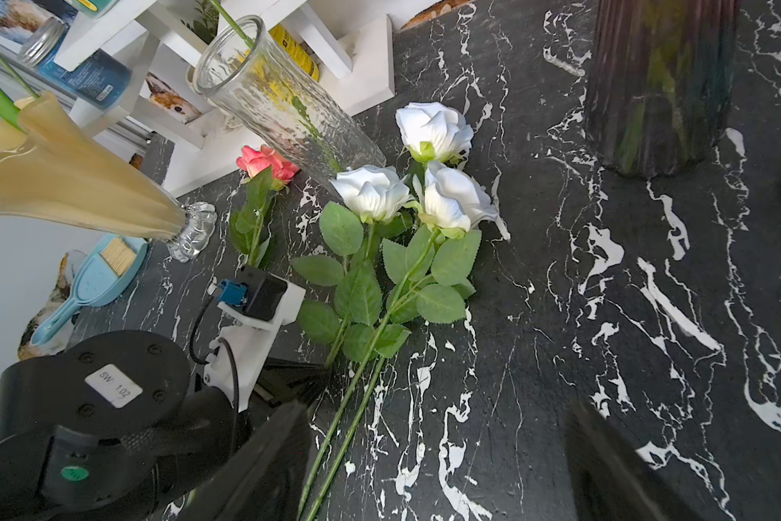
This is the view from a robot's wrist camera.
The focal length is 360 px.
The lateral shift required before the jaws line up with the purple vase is 14.6 cm right.
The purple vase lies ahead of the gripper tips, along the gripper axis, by 18.5 cm.
